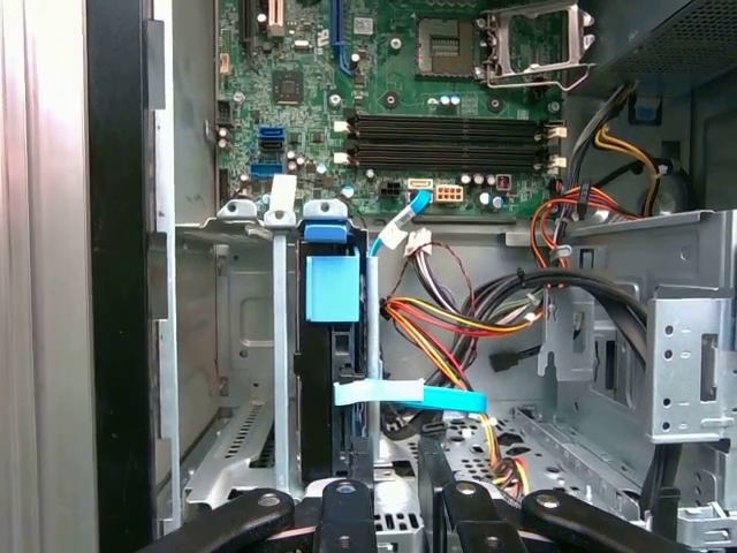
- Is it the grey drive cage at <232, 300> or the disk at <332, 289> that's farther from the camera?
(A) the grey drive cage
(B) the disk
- (A)
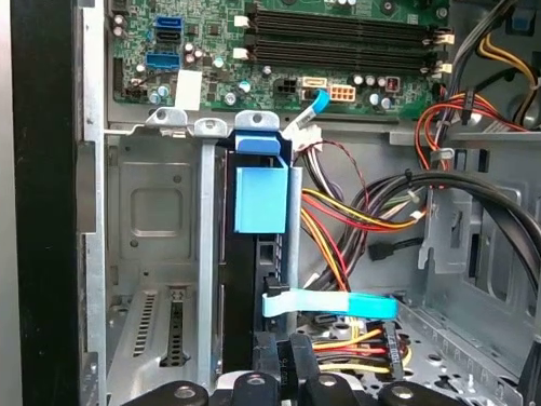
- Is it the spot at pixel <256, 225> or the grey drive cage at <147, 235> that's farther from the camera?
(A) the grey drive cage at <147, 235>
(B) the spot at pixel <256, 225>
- (A)
